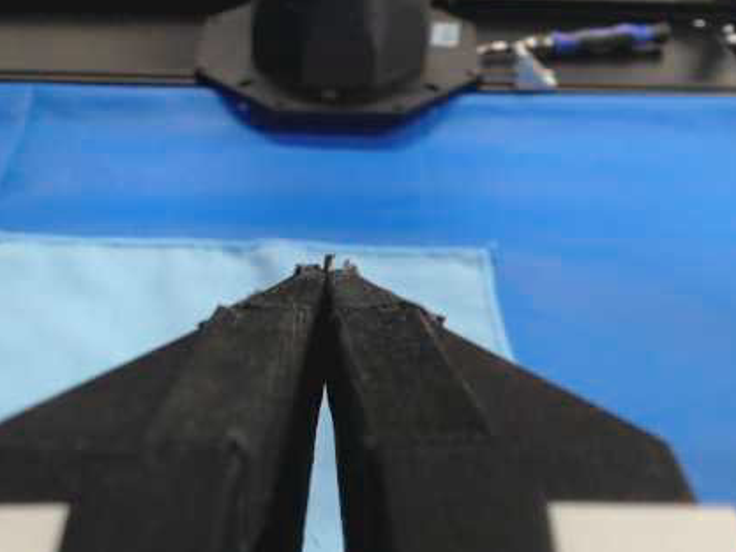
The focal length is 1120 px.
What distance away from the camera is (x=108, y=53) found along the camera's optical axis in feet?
2.77

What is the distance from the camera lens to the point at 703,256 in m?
0.66

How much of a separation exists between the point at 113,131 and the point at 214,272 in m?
0.19

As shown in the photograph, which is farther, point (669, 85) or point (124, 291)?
point (669, 85)

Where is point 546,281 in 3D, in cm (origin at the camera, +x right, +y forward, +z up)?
(9.8, 62.7, -0.3)

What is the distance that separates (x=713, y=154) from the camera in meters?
0.77

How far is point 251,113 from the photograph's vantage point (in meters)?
0.79

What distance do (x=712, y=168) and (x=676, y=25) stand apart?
244 mm

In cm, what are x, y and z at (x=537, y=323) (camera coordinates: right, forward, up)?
(8.9, 59.3, -2.5)

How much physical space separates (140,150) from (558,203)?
273mm

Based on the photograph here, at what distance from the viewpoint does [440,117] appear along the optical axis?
79.6cm

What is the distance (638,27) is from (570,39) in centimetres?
6.3

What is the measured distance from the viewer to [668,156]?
2.500 feet

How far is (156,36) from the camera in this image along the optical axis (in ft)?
2.87

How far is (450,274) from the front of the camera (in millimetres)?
628

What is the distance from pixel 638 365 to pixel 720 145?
69.0cm

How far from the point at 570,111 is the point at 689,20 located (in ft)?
0.67

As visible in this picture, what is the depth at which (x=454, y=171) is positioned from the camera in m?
0.73

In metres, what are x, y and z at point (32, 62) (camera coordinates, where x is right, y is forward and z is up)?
(-0.249, 0.820, 0.159)
